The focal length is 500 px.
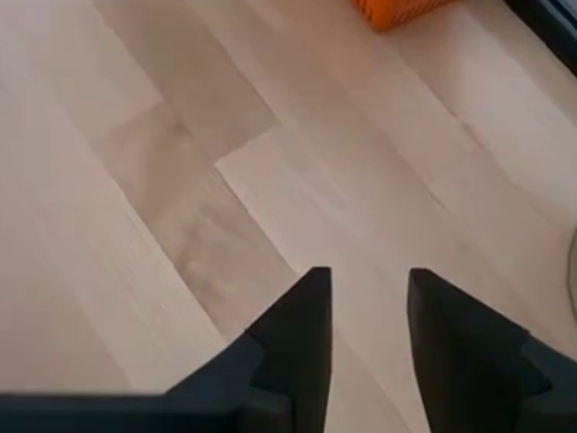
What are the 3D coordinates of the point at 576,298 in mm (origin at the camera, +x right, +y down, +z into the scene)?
(164, 47, 274)

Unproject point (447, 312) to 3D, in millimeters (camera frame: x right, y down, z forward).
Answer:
(26, 15, 79)

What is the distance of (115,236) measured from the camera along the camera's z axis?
10.28 inches

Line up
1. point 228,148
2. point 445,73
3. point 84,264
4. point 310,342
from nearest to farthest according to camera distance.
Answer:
point 310,342 → point 84,264 → point 228,148 → point 445,73

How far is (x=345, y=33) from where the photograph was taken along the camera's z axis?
326 millimetres

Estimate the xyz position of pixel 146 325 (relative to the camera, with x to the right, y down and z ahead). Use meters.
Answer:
(-0.068, 0.052, 0.247)

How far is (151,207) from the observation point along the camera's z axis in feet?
0.882

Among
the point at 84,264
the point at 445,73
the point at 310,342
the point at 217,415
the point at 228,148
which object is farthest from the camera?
the point at 445,73

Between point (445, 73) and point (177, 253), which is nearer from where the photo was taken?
point (177, 253)

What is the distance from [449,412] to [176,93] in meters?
0.257

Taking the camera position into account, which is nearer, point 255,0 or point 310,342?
point 310,342

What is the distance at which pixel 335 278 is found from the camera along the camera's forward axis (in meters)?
0.266

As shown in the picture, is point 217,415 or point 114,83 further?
point 114,83

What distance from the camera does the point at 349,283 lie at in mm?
266

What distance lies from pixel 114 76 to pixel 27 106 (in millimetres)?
49

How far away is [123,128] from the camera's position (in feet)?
0.929

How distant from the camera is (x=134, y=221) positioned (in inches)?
10.43

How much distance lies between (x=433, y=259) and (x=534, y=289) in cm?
6.1

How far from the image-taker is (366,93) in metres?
0.311

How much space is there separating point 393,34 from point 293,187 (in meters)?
0.135

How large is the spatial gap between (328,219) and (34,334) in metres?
0.154

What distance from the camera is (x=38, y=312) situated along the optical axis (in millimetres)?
244

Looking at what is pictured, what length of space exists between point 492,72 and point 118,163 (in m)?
0.246
